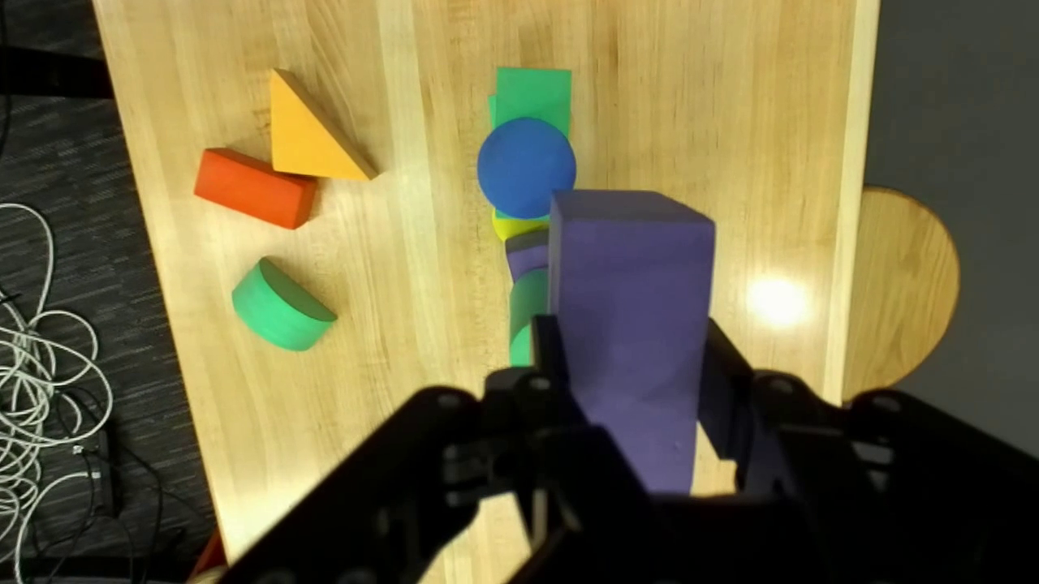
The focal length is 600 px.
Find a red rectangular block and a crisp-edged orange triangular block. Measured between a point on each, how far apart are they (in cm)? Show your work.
Red rectangular block: pixel (253, 188), depth ≈ 44.5 cm
Crisp-edged orange triangular block: pixel (308, 139), depth ≈ 44.1 cm
Offset across the image ≈ 5.6 cm
Depth offset = 44.5 - 44.1 = 0.4 cm
Straight-line distance = √(offset across the image² + depth offset²) = √(5.6² + 0.4²) = 5.6 cm
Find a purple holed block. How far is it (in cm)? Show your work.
Location: (633, 324)
Edge pixels: (560, 334), (705, 346)
Apparent size = √((705 - 560)² + (346 - 334)²) = 145 px
Physical size ≈ 3.8 cm
Distance = focal length · physical size / apparent size = 600 · 3.8 / 145 = 15.7 cm
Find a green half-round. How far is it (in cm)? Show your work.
Location: (280, 311)
Edge pixels: (241, 279), (316, 341)
Apparent size = √((316 - 241)² + (341 - 279)²) = 97 px
Physical size ≈ 7.7 cm
Distance = focal length · physical size / apparent size = 600 · 7.7 / 97 = 47.6 cm
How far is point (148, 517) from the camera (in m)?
1.45
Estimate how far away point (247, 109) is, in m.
0.47
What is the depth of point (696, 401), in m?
0.16
